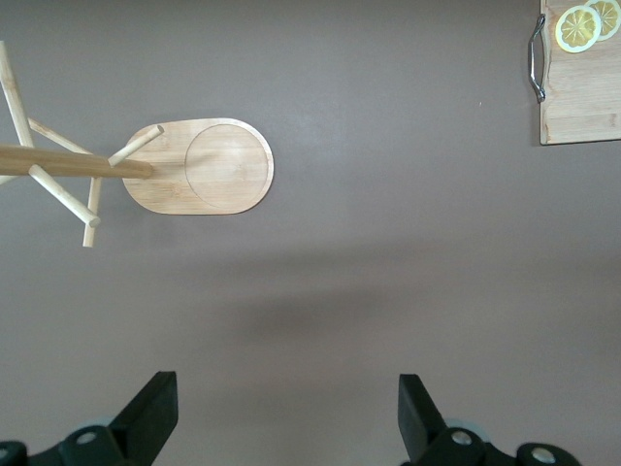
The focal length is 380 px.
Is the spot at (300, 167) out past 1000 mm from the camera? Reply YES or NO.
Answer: NO
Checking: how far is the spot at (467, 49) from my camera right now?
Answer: approximately 528 mm
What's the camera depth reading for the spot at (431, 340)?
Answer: approximately 591 mm
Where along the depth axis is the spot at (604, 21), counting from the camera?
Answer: approximately 507 mm
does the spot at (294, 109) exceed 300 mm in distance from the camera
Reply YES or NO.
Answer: YES
